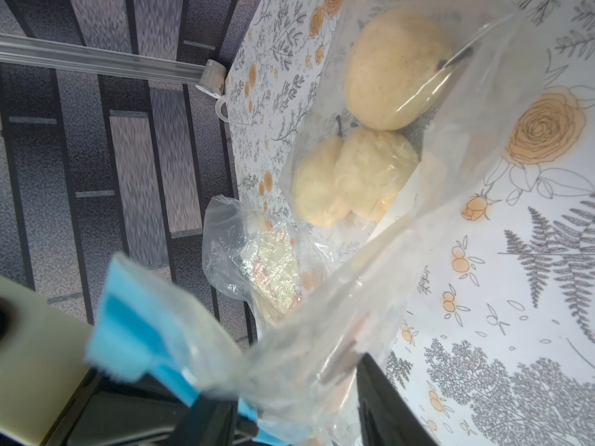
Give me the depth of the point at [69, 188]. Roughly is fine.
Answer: Roughly 541 mm from the viewpoint.
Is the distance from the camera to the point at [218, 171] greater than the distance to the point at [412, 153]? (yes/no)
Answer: yes
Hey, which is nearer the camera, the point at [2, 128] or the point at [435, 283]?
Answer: The point at [435, 283], I think.
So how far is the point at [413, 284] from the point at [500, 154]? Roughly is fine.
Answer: approx 118 mm
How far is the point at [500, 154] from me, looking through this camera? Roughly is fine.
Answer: The camera is 172 mm from the point at [500, 154].
